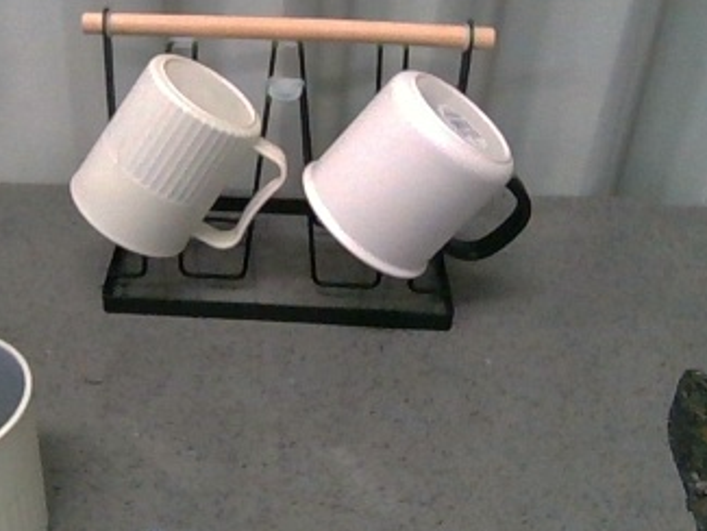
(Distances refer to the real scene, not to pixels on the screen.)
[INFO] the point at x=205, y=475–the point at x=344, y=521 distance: 2.9 inches
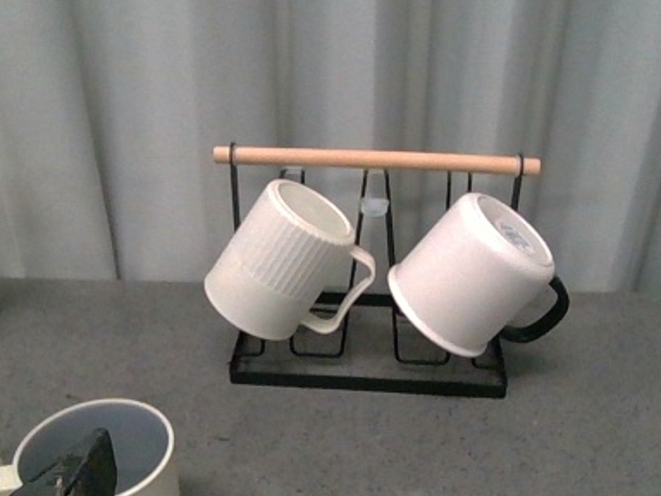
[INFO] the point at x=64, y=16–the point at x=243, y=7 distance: 6.1 inches
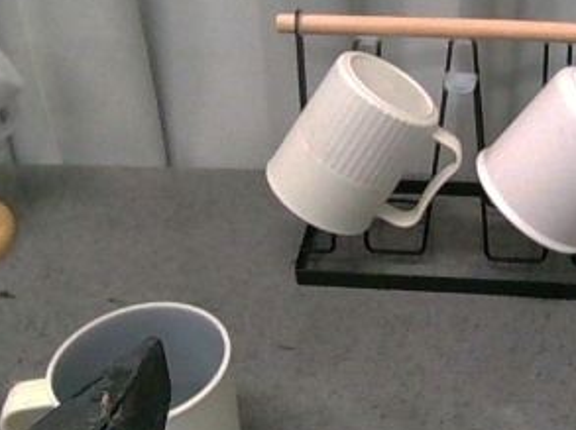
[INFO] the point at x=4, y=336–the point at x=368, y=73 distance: 11.7 inches
